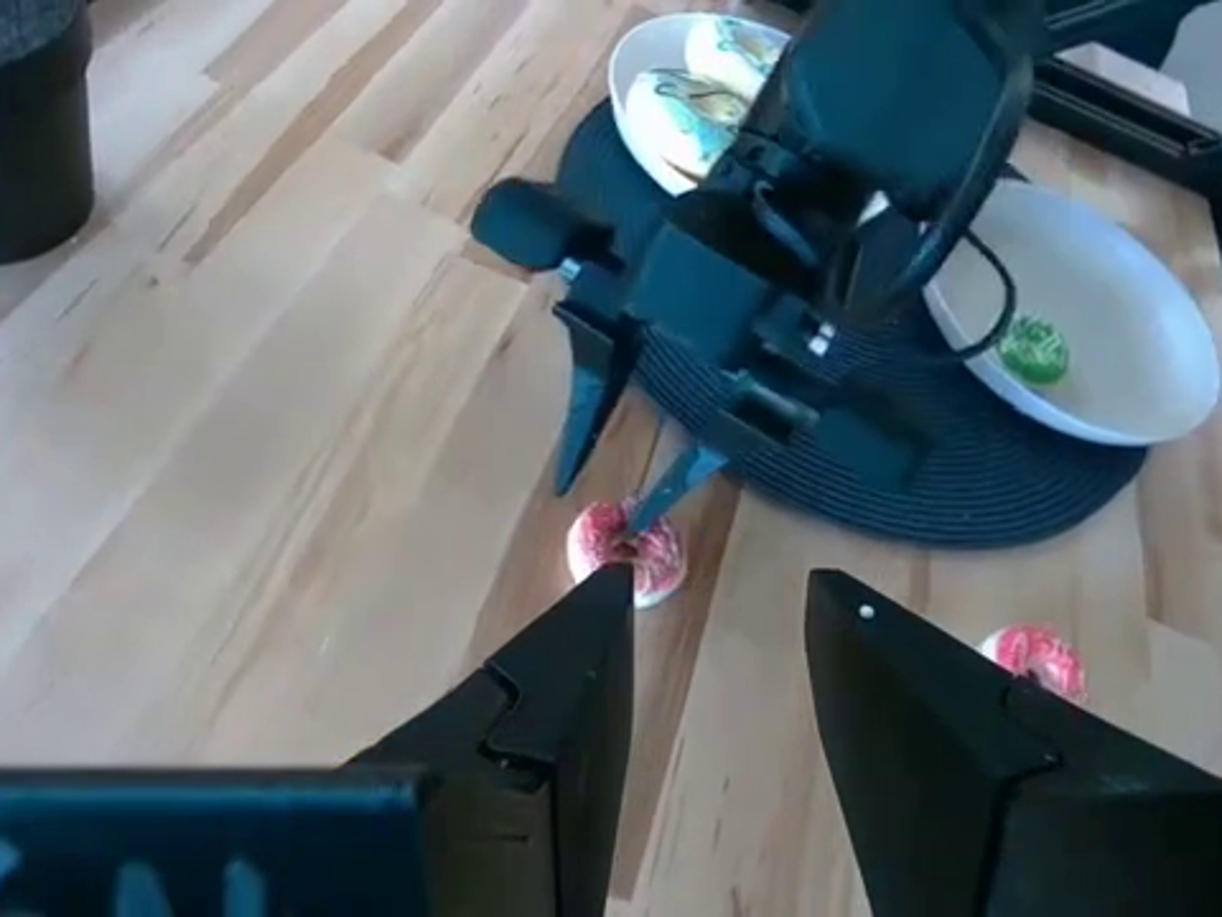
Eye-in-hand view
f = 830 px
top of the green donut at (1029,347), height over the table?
approximately 2.3 cm
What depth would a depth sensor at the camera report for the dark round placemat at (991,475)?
approximately 43.7 cm
